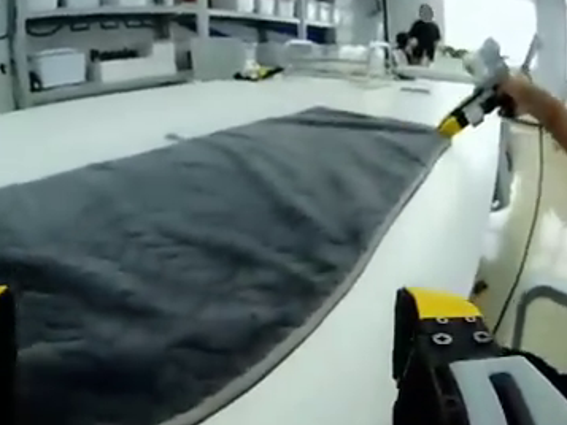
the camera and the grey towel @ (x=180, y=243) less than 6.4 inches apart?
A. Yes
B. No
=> B
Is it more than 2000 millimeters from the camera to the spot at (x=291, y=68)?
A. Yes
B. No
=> B
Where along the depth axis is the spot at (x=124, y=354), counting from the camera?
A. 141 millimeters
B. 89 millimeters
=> A
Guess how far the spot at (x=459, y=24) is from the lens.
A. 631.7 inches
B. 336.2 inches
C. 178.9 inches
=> C
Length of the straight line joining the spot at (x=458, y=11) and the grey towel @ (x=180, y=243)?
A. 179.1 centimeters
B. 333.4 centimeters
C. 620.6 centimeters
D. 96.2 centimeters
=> C
